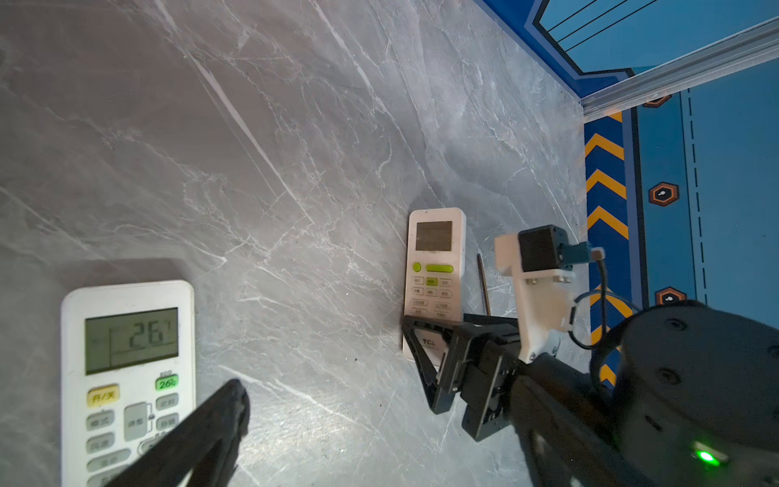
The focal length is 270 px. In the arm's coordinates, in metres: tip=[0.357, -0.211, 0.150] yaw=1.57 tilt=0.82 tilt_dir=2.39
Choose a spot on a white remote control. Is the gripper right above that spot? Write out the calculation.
White remote control: at (128, 325)
Where the gripper would land: (269, 328)
Offset right in the picture ≈ -0.077 m
Offset up in the picture ≈ 0.012 m
Picture right, in the arm's axes = (cos(yaw), sin(yaw)) = (cos(1.57), sin(1.57)) = (0.001, 1.000)
Picture up, in the arm's axes = (-sin(yaw), cos(yaw)) = (-1.000, 0.001)
Move = offset right * picture right + offset up * picture up = -0.077 * (0.001, 1.000) + 0.012 * (-1.000, 0.001) = (-0.012, -0.077) m
New position = tip + move = (0.357, -0.211) + (-0.012, -0.077) = (0.345, -0.288) m
Length of the move = sqrt((-0.012)^2 + (-0.077)^2) = 0.078 m
Lined up (within 0.02 m)? 0.078 >= 0.02, so no
